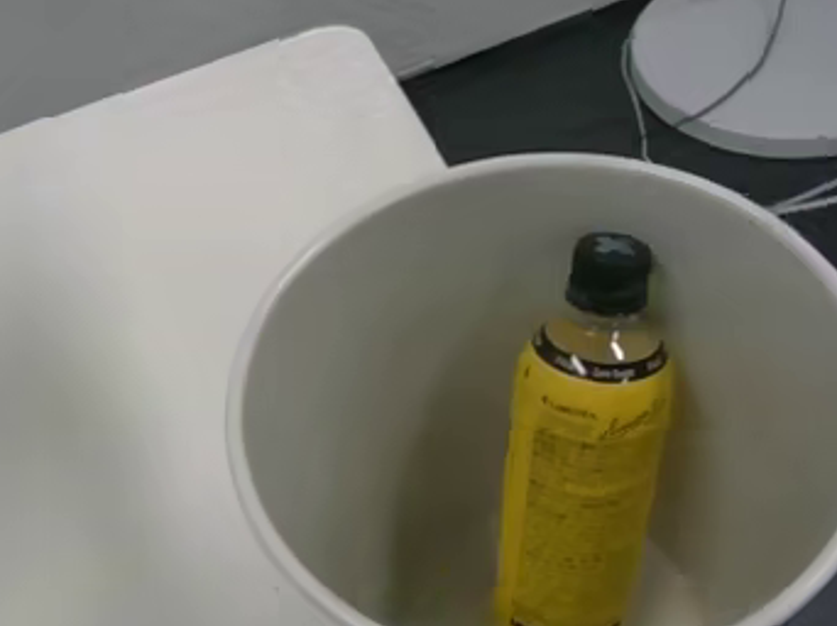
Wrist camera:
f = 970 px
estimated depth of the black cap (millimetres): 357
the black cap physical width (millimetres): 29
